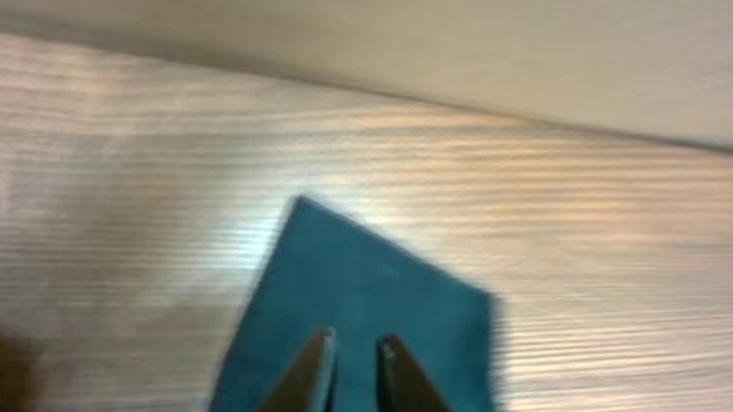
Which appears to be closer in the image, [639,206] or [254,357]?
[254,357]

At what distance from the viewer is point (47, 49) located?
0.202 m

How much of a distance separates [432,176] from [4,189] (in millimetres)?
221

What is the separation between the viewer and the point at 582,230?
0.294 meters

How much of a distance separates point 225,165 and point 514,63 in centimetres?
15.7

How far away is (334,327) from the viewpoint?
225 millimetres

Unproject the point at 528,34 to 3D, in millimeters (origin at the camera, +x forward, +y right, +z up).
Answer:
(178, 69, 73)

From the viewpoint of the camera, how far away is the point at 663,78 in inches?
8.48

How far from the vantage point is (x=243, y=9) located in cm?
17.0

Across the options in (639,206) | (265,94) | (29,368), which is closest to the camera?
(29,368)

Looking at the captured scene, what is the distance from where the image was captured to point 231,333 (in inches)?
8.16

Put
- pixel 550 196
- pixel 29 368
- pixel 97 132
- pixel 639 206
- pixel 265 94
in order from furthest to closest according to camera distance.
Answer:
pixel 639 206
pixel 550 196
pixel 265 94
pixel 97 132
pixel 29 368

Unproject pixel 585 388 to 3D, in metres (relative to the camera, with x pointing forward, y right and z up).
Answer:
(0.270, 0.139, -0.116)

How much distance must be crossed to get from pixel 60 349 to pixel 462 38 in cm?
22.6

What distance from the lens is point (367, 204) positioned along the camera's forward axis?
9.62 inches

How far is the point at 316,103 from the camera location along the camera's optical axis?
9.65 inches

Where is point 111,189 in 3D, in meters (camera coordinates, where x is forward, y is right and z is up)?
(0.202, -0.125, 0.008)

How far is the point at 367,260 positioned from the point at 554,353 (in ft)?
0.449

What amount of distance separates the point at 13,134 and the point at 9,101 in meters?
0.017

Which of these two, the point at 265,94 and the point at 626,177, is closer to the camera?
the point at 265,94

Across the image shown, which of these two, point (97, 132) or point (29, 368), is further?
point (97, 132)

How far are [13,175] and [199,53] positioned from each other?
0.103 m

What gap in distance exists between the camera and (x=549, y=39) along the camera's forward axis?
182mm
